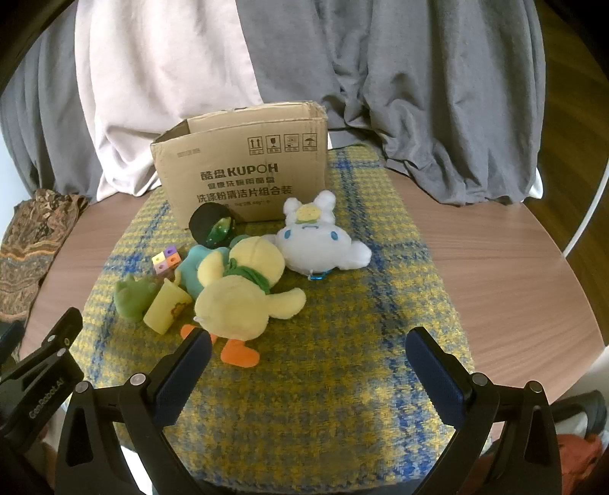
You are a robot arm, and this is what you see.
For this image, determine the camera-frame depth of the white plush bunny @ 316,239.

24.3 centimetres

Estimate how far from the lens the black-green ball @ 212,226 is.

27.3 centimetres

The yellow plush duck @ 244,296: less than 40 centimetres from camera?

Yes

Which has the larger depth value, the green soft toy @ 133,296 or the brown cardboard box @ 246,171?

The brown cardboard box

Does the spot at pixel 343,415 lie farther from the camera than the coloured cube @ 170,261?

No

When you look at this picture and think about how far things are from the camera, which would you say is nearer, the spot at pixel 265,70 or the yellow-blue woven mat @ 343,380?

The yellow-blue woven mat @ 343,380

